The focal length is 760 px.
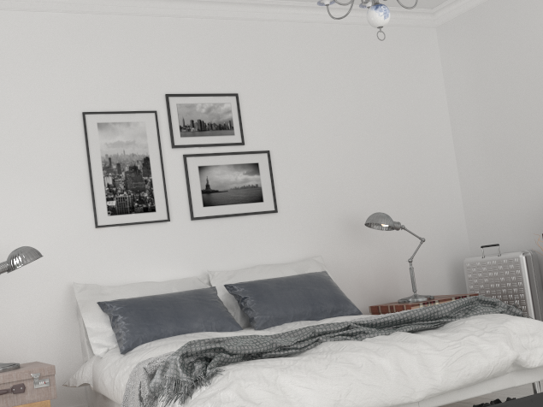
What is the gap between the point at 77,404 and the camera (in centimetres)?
493

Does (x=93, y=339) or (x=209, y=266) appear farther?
(x=209, y=266)

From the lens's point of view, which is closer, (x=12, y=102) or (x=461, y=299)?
(x=461, y=299)

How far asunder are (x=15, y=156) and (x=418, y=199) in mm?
3342

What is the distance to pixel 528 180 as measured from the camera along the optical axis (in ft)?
20.0

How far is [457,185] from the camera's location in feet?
22.1

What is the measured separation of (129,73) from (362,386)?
10.3 ft

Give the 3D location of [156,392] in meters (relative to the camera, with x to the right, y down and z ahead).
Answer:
(-0.52, 0.85, 3.40)

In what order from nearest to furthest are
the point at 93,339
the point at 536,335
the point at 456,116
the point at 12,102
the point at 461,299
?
the point at 536,335, the point at 461,299, the point at 93,339, the point at 12,102, the point at 456,116

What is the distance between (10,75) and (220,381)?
2924 mm

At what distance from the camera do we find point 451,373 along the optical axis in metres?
3.43

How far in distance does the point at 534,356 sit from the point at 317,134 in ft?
9.57

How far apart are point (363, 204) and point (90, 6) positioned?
2.63 metres

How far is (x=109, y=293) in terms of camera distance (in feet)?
16.0

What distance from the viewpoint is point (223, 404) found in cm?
293

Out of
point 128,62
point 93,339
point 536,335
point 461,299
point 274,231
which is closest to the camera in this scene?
point 536,335

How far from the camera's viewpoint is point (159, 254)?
535 centimetres

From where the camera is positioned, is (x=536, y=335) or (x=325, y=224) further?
(x=325, y=224)

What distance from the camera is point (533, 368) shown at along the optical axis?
12.4 feet

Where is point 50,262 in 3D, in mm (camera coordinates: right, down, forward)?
(-1469, 389, 4976)

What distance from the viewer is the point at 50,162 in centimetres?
507

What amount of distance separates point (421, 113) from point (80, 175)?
10.1 feet

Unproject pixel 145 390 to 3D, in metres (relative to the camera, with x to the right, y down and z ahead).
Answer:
(-0.59, 0.88, 3.54)
